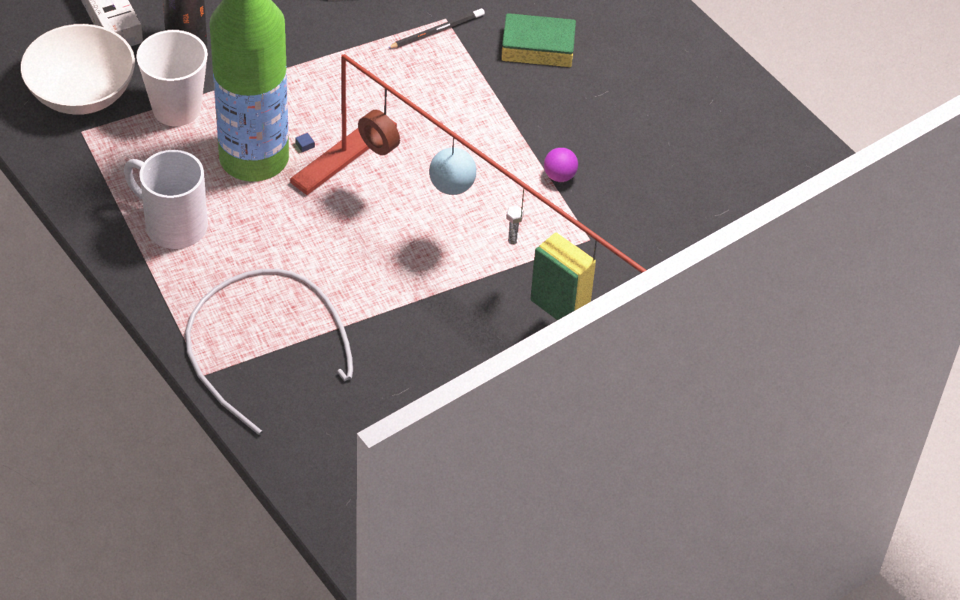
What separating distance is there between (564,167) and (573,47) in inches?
8.45

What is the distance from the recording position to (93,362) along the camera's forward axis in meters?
3.507

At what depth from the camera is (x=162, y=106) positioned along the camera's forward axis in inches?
110.55

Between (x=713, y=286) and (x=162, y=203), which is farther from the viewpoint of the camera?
(x=162, y=203)

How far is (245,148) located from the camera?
107.96 inches

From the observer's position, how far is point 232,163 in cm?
277.4

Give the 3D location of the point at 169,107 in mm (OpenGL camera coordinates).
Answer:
(-387, 240, -2807)

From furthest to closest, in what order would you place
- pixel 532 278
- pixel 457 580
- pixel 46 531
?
pixel 46 531
pixel 532 278
pixel 457 580

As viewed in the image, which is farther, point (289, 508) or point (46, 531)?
point (46, 531)

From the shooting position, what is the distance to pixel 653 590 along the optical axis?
2816 mm

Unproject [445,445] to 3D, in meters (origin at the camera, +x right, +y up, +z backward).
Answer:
(-0.033, -0.143, -2.205)

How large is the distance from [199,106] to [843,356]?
862 mm

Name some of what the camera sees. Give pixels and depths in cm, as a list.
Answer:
- bowl (78, 68): 289.0 cm

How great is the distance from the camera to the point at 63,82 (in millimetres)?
2876

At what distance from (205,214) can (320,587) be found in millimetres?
770

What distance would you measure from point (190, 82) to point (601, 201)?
20.84 inches

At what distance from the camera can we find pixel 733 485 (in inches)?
107.93

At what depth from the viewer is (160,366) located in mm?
2619
